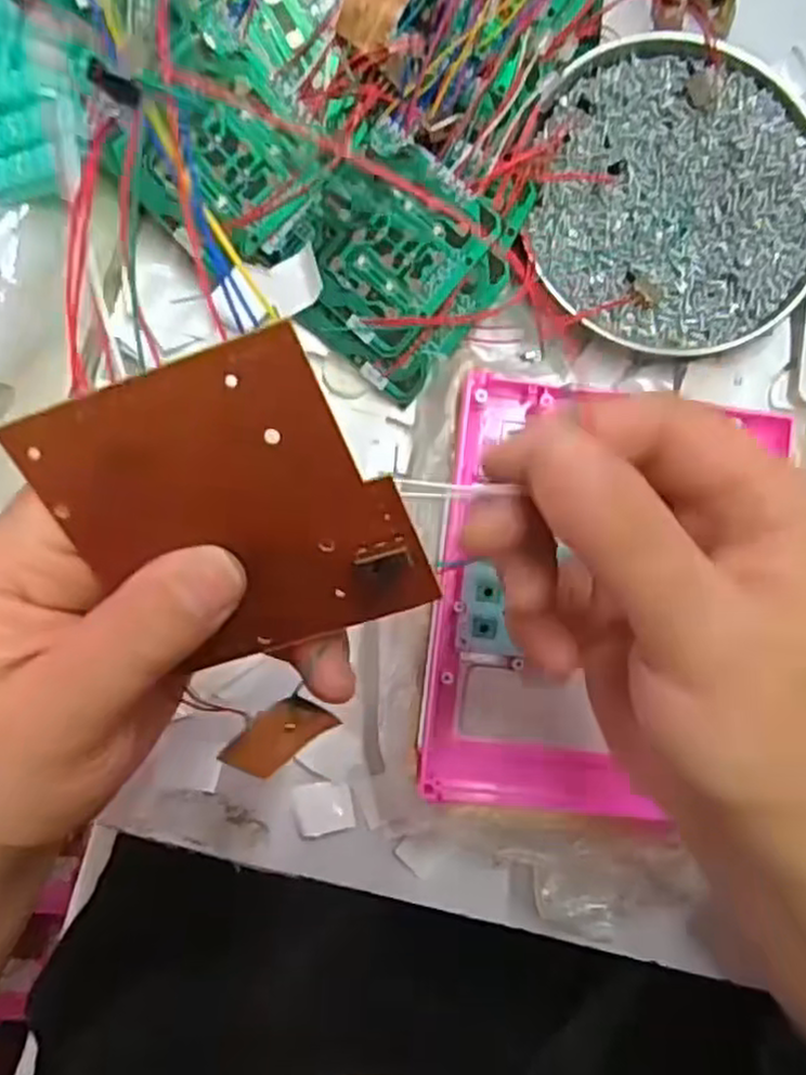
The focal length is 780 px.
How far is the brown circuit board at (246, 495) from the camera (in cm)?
17.3
